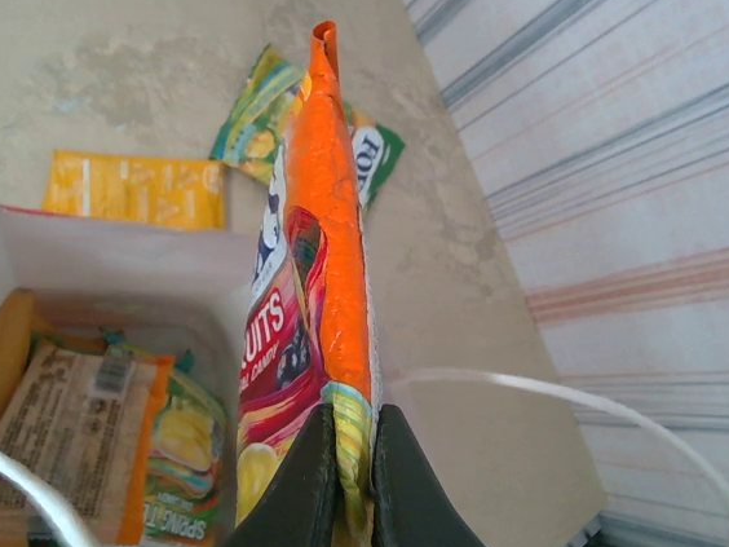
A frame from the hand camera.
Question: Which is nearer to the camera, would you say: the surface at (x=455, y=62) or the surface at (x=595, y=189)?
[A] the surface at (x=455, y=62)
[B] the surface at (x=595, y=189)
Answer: B

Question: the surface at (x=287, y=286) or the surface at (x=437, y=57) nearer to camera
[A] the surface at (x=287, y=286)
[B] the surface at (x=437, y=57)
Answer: A

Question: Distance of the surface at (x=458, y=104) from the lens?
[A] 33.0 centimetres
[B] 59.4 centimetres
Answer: B

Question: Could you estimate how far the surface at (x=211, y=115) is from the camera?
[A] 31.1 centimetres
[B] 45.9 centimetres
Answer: B

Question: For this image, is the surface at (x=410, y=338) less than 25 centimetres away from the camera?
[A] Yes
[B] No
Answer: B

